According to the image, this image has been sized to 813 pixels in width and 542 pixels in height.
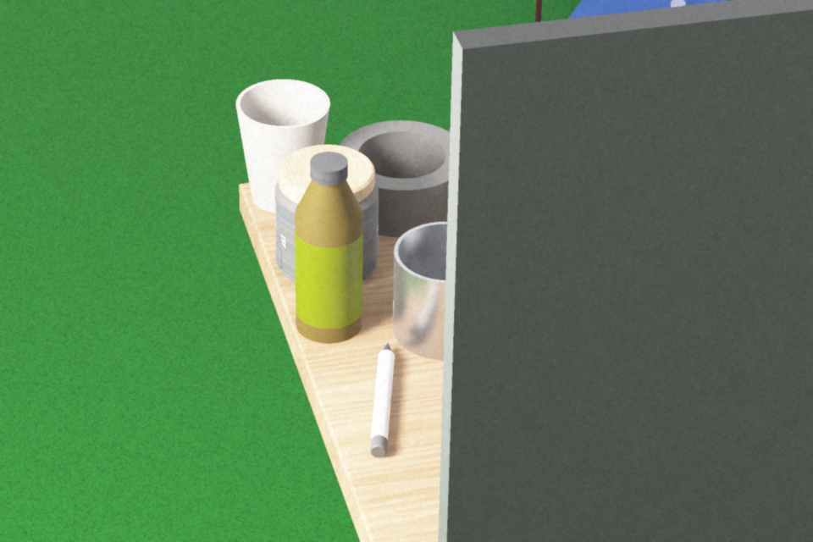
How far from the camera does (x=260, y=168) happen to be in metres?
2.340

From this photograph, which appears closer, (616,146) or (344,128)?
(616,146)

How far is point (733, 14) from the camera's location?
1546 millimetres

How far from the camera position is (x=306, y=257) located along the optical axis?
217.2cm

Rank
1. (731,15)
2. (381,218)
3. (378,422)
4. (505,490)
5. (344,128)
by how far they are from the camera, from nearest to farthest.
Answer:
(731,15) → (505,490) → (378,422) → (381,218) → (344,128)

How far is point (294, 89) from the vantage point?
236.9 cm

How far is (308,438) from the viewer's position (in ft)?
10.242

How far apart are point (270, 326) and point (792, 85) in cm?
177.0

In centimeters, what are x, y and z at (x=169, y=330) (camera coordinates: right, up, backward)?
(-28.4, -7.2, -328.8)

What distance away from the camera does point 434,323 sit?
2.178 meters

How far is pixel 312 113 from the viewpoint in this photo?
2.370m

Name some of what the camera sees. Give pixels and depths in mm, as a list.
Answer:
- bottle [329, 254]: 2163 mm

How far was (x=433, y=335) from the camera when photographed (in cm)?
218.4

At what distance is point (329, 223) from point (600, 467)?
0.503 meters

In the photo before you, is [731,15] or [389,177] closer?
[731,15]

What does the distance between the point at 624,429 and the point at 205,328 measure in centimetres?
164.1

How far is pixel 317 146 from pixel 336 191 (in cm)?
13.9

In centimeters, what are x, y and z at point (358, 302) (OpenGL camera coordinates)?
(-3.8, -2.6, -220.8)
